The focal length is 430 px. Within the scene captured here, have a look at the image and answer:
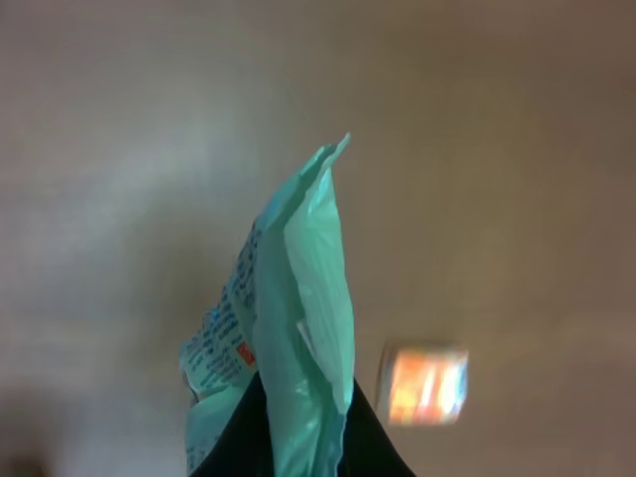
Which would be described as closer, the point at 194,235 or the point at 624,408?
the point at 194,235

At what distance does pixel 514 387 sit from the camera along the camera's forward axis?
43.5 cm

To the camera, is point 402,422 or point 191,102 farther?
point 402,422

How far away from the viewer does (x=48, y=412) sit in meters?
0.31

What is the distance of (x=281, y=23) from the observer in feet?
1.14

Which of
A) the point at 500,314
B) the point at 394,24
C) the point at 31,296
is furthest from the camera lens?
the point at 500,314

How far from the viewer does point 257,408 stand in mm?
74

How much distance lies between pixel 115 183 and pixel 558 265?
424mm

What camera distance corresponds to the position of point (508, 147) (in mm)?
418

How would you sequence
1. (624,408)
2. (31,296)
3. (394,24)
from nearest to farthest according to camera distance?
(31,296) < (394,24) < (624,408)

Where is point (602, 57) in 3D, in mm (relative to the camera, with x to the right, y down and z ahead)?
(297, -189, 448)

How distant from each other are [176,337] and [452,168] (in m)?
0.28

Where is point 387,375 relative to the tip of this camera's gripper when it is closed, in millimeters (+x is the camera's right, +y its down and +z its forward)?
(64, 90, 296)

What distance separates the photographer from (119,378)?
32.3 cm

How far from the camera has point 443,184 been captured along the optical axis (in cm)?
39.9

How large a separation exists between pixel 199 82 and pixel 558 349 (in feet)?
1.42

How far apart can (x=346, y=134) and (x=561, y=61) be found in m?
0.25

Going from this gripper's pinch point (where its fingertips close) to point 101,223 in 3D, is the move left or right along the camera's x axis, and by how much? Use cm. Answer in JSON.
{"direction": "left", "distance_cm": 15.9}

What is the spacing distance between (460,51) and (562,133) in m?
0.14

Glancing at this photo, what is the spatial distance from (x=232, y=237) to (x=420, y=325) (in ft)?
0.62

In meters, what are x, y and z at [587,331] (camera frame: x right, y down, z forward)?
(0.289, 0.100, 0.461)

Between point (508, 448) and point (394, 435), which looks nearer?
point (394, 435)

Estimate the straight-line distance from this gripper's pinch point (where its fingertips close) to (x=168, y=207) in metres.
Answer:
0.27

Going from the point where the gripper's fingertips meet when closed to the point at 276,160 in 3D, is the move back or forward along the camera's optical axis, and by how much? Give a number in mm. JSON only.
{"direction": "forward", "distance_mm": 256}

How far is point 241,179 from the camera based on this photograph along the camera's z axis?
1.125 ft

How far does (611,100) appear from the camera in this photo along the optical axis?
0.45 metres

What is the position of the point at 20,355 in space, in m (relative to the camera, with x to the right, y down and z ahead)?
(-0.213, 0.084, 0.302)
